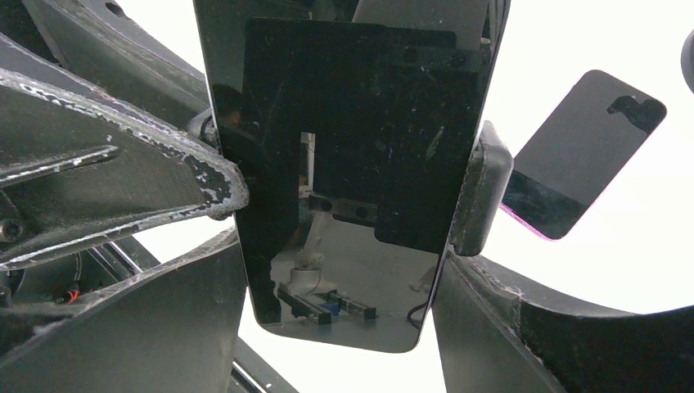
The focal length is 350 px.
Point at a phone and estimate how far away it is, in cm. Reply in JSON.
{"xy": [606, 118], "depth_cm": 29.4}
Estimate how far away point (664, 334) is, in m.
0.042
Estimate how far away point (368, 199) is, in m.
0.103
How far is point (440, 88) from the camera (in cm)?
8.5
